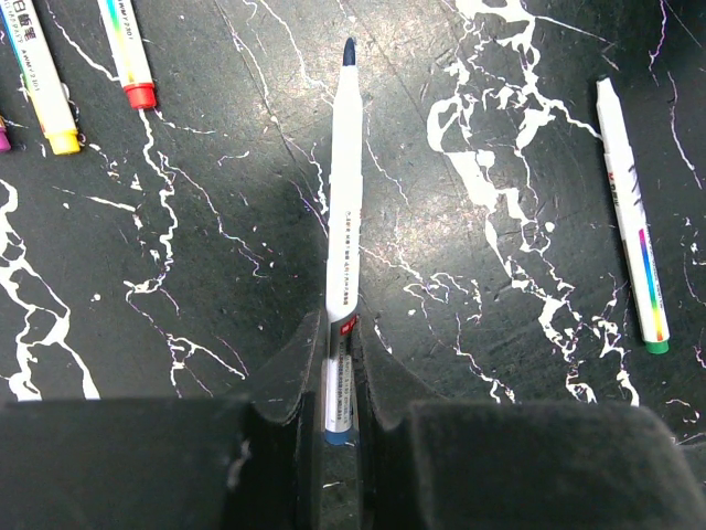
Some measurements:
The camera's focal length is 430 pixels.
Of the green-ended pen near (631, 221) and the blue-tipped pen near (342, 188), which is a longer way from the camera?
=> green-ended pen
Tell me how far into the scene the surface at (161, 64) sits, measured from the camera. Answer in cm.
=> 16.2
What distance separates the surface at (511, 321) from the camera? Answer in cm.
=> 20.1
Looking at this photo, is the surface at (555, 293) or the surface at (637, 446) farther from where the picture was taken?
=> surface at (555, 293)
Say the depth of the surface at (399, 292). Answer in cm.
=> 19.3
